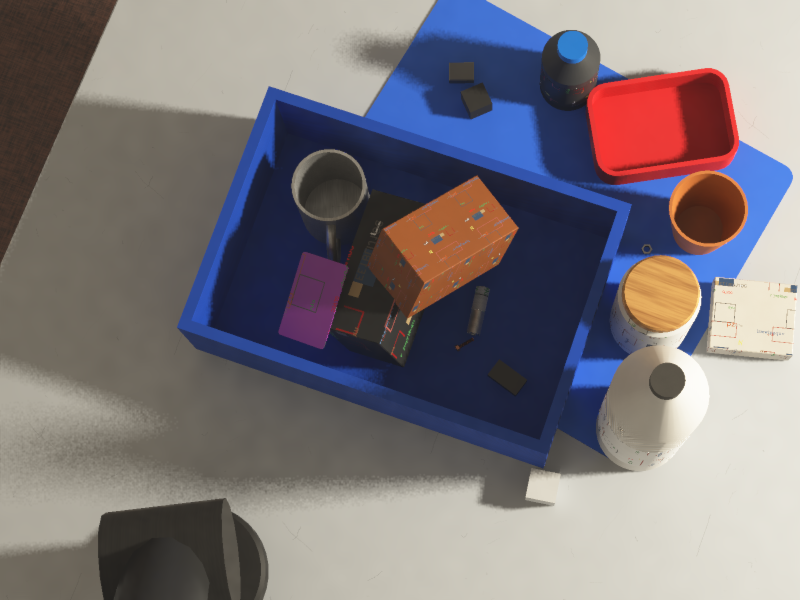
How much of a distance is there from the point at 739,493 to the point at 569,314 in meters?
0.250

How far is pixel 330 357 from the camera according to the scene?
189.2 centimetres

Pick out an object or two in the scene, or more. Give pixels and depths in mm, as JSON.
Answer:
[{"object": "box", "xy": [752, 318], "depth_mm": 1854}]

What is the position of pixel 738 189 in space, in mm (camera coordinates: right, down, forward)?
(337, -110, 1821)

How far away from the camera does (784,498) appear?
1846mm

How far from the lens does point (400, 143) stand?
1.825m

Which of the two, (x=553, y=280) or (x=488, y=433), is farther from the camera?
(x=553, y=280)

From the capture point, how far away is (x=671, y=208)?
1.820 meters

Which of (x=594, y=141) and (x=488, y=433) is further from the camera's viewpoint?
(x=594, y=141)

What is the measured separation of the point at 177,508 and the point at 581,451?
1.443ft

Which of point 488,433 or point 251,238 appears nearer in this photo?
point 488,433

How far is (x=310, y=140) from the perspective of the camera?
6.362 feet

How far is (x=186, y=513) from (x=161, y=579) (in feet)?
0.361

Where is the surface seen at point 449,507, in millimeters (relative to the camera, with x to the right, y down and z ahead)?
(50, 211, 1860)

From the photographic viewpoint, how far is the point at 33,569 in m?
1.868

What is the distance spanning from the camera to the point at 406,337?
1854mm

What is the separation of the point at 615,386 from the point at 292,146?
0.495 m

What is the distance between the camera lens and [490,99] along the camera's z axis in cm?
191.7
